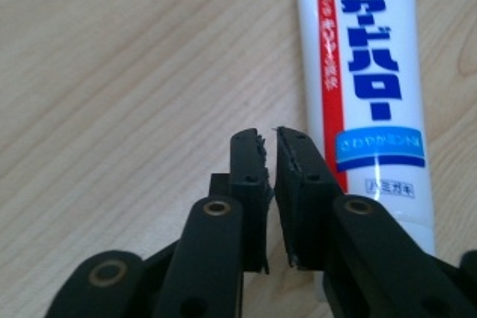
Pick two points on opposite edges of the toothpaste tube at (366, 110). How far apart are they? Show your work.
Real size: about 4.1 cm
Edges: (308, 116), (420, 106)
Size in the image = sqrt((420 - 308)^2 + (116 - 106)^2) = 112 px
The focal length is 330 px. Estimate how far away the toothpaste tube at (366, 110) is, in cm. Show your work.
Distance from the camera = focal length * real size / size in the image = 330 * 4.1 / 112 = 12.1 cm
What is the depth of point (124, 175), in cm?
14.4
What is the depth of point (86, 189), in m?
0.143
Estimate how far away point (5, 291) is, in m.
0.132
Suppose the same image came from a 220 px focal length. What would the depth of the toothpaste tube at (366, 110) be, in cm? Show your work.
Distance from the camera = focal length * real size / size in the image = 220 * 4.1 / 112 = 8.1 cm
